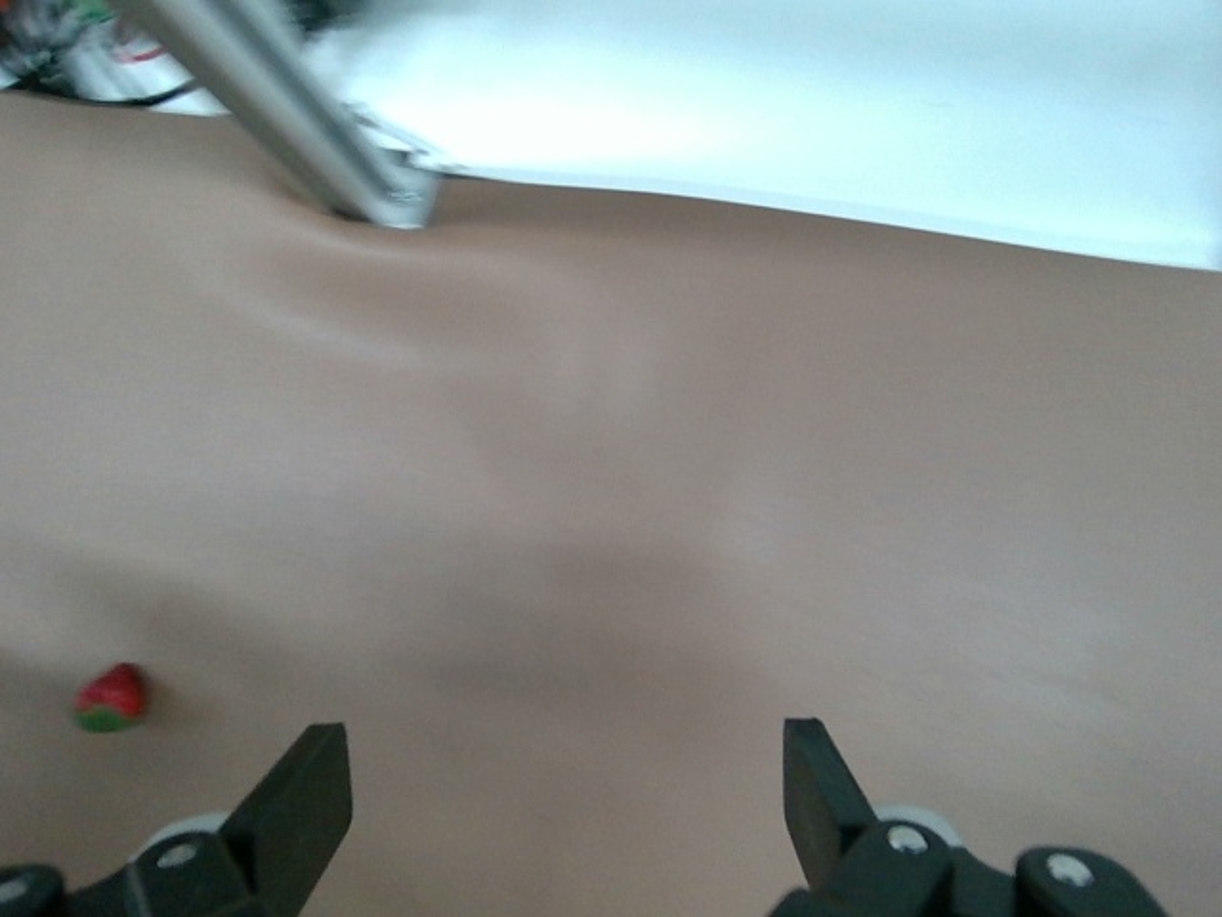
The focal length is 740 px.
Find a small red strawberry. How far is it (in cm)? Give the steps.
Pixel: (111, 702)
Edges: (77, 697), (144, 697)
Size in the image = 144 − 77 = 67 px
True size ≈ 3.7 cm
Depth = focal length × true size ÷ size in the image = 740 × 3.7 ÷ 67 = 40.9 cm
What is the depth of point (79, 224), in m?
0.492
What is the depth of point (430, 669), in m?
0.394
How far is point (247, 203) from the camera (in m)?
0.472
